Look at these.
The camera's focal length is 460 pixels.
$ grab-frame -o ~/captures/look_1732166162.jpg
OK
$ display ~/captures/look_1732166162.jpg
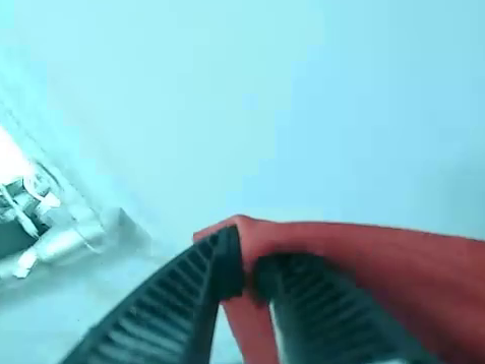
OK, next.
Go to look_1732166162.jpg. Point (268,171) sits 0.51 m from the camera.
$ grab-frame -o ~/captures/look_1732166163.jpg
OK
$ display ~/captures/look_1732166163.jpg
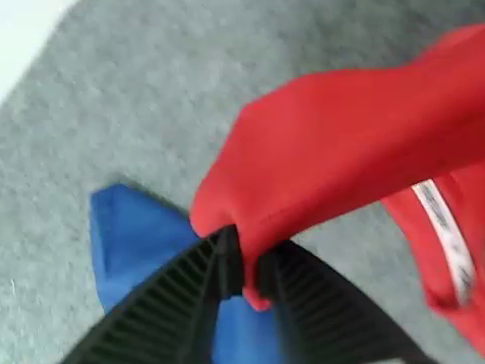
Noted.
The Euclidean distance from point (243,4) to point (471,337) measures 0.22 m.
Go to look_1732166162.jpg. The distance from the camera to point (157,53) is 0.45 m.
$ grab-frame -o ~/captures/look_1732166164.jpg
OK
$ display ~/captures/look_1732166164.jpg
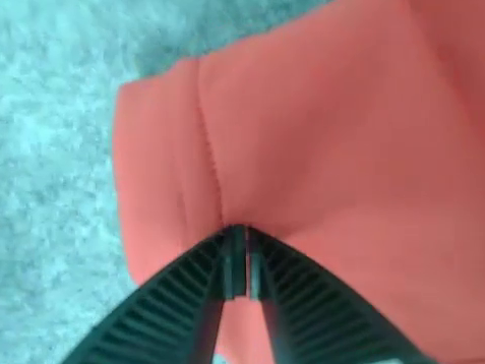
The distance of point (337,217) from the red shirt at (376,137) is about 0.03 m.
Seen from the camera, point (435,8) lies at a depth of 0.12 m.
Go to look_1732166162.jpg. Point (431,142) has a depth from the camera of 0.46 m.
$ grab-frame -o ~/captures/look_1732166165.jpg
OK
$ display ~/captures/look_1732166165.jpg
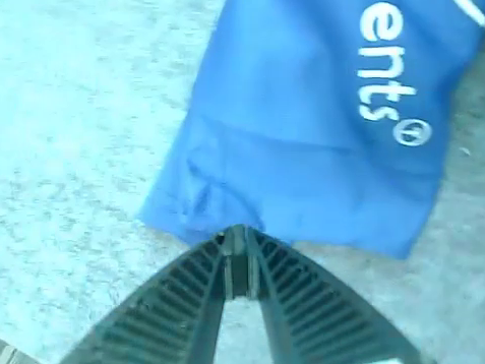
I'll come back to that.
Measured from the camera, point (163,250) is 0.24 m away.
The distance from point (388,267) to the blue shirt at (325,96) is 0.10 m.
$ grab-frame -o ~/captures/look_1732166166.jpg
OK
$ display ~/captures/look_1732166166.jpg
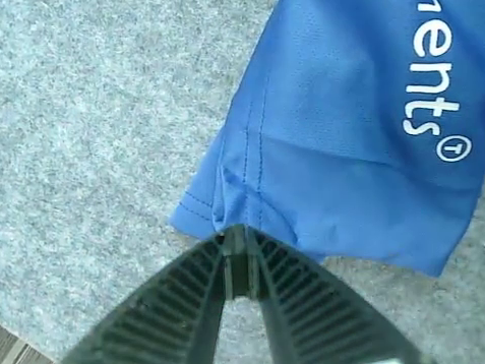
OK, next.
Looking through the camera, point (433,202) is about 0.19 m away.
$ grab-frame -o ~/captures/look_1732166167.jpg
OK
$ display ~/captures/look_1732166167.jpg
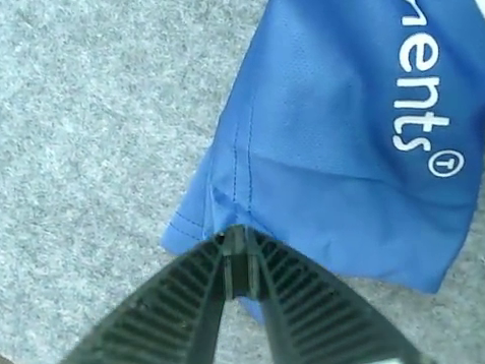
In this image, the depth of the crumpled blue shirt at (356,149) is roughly 0.18 m.
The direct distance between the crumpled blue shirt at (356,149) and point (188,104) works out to 0.08 m.
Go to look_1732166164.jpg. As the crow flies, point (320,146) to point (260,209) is 0.03 m.
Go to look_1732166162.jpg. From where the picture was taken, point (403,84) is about 0.43 m away.
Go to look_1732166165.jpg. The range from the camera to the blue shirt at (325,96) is 0.18 m.
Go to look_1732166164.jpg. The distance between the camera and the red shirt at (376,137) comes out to 0.13 m.
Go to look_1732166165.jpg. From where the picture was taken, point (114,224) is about 0.24 m away.
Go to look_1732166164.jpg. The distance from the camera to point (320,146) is 0.13 m.
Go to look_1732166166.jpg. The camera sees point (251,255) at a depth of 0.12 m.
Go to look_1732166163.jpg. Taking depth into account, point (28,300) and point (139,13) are 0.23 m apart.
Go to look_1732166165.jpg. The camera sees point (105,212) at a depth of 0.23 m.
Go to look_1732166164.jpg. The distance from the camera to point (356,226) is 0.14 m.
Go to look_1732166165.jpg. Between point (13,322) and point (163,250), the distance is 0.09 m.
